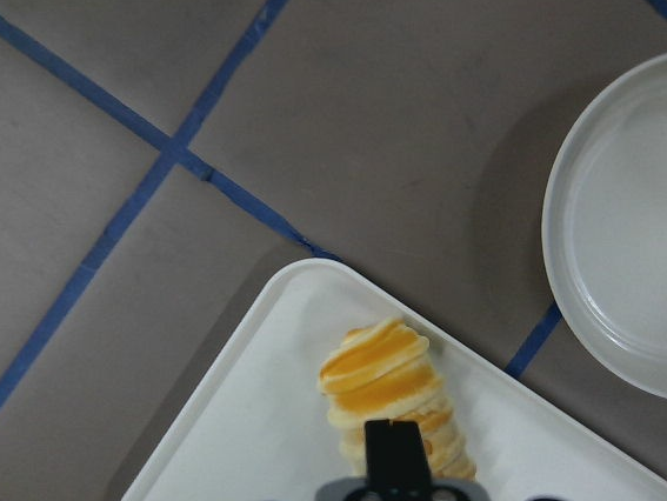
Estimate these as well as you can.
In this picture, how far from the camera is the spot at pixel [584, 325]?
30.6 centimeters
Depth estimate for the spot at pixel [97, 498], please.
32.3 centimeters
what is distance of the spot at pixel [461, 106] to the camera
31.8 centimeters
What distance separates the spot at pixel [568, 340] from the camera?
32.2 centimeters
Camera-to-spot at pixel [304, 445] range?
32.1 centimeters
